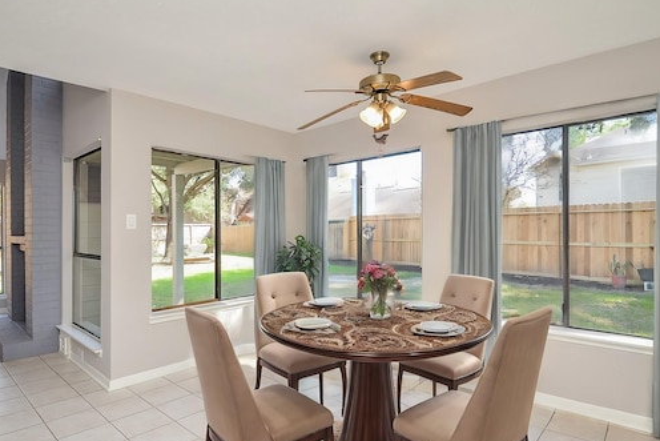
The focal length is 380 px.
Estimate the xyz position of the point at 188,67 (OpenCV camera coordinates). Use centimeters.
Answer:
(-109, -116, 295)

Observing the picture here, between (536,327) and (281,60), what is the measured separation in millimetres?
2387

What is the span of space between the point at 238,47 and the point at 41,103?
2902 millimetres

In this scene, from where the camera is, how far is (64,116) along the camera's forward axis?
417 centimetres

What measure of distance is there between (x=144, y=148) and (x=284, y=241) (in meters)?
1.88

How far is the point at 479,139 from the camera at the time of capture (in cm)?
337

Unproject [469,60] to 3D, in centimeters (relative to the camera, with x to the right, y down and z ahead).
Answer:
(101, -116, 294)

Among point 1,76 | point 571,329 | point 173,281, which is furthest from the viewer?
point 1,76

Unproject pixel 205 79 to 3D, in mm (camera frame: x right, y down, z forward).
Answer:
(-1030, -1152, 3187)

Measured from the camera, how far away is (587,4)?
2266 mm

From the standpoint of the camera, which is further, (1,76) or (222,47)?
(1,76)

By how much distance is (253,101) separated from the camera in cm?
375

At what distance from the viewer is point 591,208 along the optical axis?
3.06 metres

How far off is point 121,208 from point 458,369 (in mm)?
2999

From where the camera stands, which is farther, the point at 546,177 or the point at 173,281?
the point at 173,281

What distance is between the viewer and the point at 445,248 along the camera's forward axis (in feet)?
11.8

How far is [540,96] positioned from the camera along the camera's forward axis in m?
3.13

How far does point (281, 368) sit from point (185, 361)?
172 cm

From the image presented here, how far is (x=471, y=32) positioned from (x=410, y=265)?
222 centimetres

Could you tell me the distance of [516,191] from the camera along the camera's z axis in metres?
3.40

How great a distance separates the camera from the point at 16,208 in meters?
4.72

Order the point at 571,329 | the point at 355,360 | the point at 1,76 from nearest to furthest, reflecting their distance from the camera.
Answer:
the point at 355,360, the point at 571,329, the point at 1,76

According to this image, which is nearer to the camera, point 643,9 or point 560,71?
point 643,9
